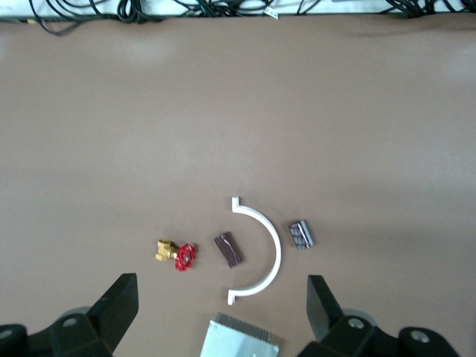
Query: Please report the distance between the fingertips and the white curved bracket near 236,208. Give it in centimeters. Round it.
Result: 36 cm.
